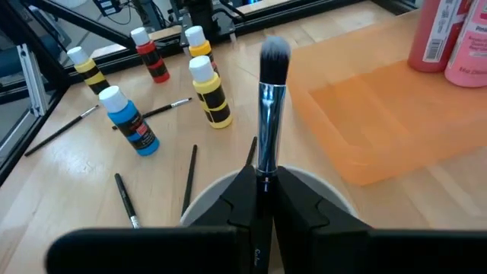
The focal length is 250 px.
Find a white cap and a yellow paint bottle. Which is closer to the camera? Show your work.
White cap: at (114, 100), depth ≈ 29.0 cm
Yellow paint bottle: at (200, 48), depth ≈ 38.0 cm
Compare the depths: 29.0 < 38.0
Closer to the camera: white cap
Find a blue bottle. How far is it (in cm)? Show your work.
Location: (124, 114)
Edges: (105, 89), (153, 152)
Span in pixels = sqrt((153 - 105)^2 + (152 - 89)^2) = 79 px
Real span ≈ 10.2 cm
Depth = focal length * real span / span in pixels = 250 * 10.2 / 79 = 32.3 cm
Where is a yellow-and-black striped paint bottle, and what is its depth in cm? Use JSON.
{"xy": [207, 82], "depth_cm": 30.2}
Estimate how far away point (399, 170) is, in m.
0.240
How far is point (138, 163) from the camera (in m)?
0.340
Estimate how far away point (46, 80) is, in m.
0.555
